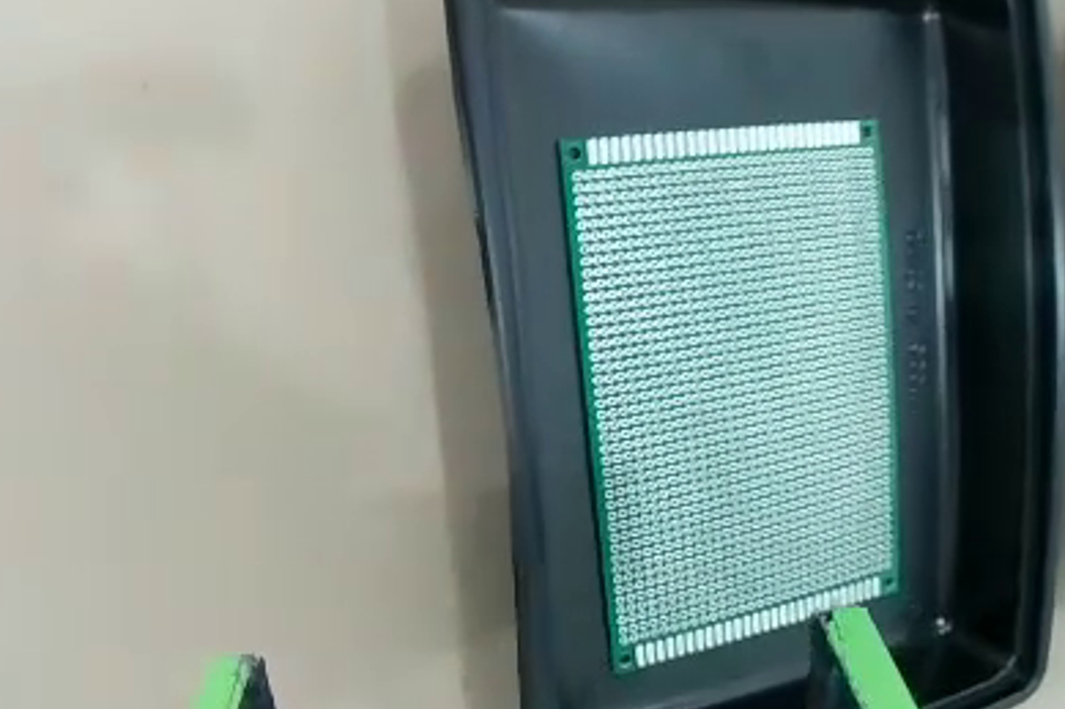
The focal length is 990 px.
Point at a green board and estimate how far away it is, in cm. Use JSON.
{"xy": [726, 247], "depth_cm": 21.3}
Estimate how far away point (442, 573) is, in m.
0.20
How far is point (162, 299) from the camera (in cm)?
17.8
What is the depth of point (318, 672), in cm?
19.7
